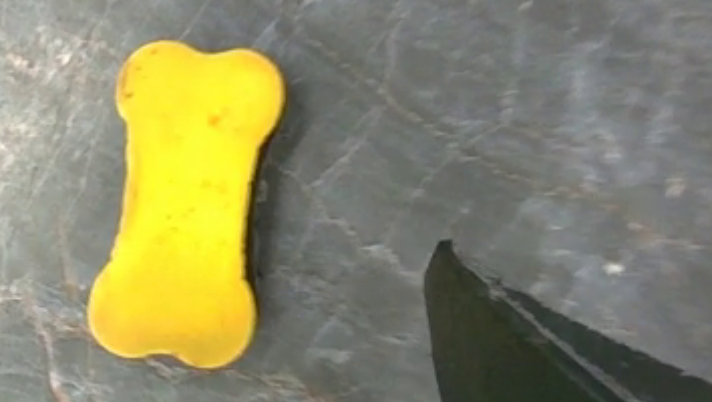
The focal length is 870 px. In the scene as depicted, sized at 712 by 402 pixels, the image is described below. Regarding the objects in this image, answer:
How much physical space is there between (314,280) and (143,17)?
0.256 feet

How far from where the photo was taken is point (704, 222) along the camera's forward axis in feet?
0.726

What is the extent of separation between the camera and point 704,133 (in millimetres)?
222

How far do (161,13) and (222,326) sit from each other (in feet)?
0.261

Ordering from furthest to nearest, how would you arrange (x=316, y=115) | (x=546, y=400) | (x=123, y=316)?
1. (x=316, y=115)
2. (x=123, y=316)
3. (x=546, y=400)

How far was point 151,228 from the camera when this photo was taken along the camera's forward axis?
0.628ft

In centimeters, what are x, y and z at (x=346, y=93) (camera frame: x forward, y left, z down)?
(21.5, 0.3, -2.6)

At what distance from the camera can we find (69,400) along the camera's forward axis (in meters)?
0.209

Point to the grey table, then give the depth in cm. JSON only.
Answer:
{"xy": [357, 149], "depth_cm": 21.5}

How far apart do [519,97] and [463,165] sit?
0.070 feet

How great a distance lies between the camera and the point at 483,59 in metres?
0.218

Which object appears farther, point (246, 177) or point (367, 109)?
point (367, 109)

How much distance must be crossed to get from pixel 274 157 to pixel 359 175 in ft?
0.069

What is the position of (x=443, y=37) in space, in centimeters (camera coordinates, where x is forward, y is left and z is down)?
(21.7, -2.0, -4.0)

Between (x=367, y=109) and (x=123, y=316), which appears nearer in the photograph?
(x=123, y=316)

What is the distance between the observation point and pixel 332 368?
21.4 cm

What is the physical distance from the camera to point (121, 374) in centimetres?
21.0

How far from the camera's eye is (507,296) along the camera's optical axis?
0.124 m
